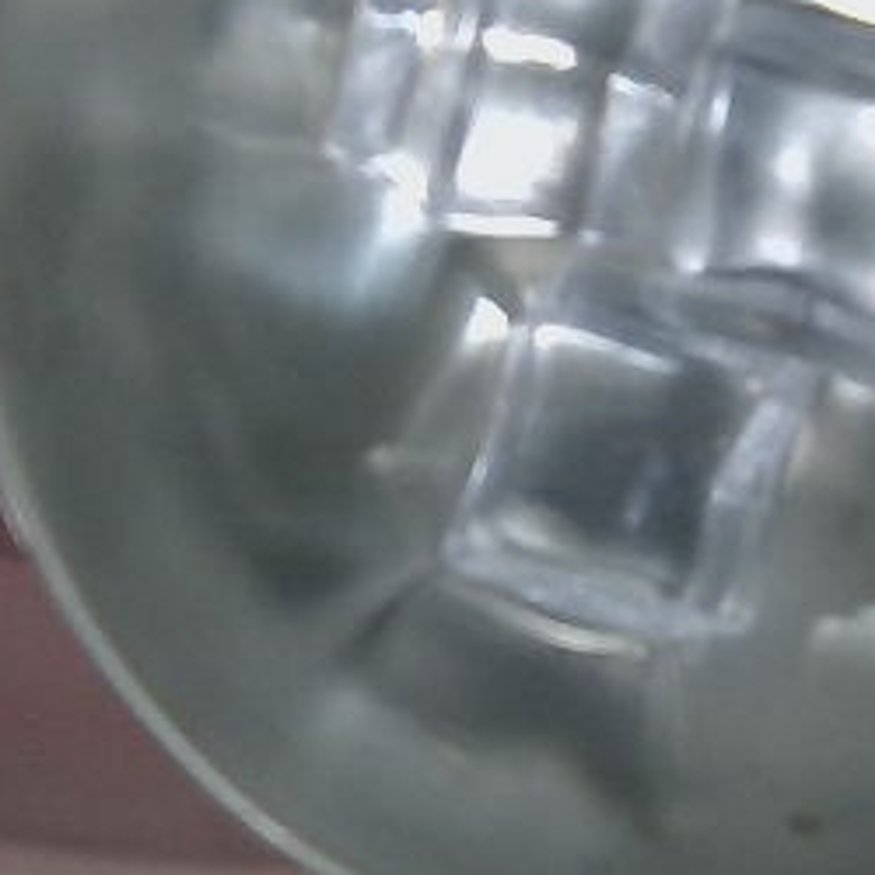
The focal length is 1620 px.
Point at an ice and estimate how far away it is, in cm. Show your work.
Location: (635, 460)
Edges: (583, 623), (684, 318)
Apparent size = sqrt((684 - 583)**2 + (623 - 318)**2) = 321 px
Physical size ~ 2.4 cm
Depth = focal length * physical size / apparent size = 1620 * 2.4 / 321 = 12.1 cm
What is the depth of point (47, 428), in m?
0.102
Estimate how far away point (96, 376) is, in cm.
10.5
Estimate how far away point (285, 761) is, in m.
0.102
